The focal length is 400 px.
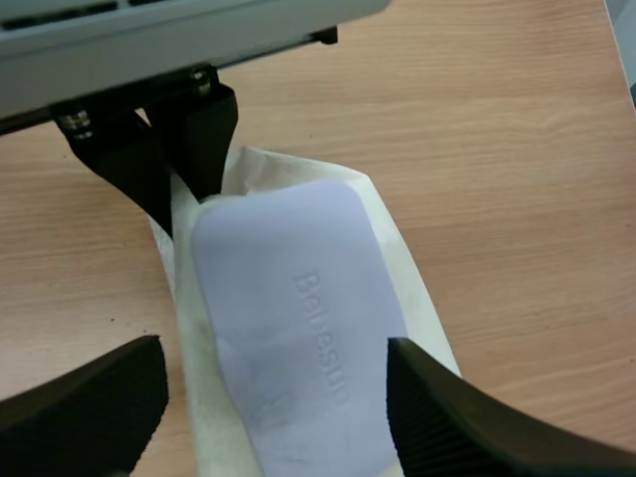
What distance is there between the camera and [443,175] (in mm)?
263

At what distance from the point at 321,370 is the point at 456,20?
26.8 centimetres

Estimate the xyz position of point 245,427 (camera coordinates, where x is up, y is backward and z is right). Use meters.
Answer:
(-0.066, -0.140, -0.025)

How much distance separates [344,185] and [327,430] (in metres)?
0.09

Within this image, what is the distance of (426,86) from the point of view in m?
0.27

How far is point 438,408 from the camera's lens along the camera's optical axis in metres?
0.08

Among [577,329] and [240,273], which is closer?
[240,273]

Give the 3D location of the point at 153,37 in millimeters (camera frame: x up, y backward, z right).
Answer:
(36, -73, -30)

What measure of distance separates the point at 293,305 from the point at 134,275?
0.11m

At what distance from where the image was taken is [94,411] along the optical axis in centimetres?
8.2

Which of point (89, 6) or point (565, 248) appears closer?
point (89, 6)

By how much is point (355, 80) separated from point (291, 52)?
0.04 meters

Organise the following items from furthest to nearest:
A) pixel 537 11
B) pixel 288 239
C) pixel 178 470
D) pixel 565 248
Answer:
pixel 537 11, pixel 565 248, pixel 178 470, pixel 288 239

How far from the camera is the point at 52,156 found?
8.54 inches

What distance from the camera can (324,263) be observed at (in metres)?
0.15

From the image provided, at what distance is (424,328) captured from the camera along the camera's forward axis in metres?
0.17

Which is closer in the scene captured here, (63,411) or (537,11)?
(63,411)

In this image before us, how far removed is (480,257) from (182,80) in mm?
206

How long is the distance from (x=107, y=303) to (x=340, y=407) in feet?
0.44

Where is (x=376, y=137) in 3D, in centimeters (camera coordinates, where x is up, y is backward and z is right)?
(6.5, -25.8, 3.8)

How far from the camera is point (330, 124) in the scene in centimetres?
25.3

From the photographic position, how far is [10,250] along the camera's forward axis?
204 mm

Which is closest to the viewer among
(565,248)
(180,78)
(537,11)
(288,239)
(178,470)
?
(180,78)
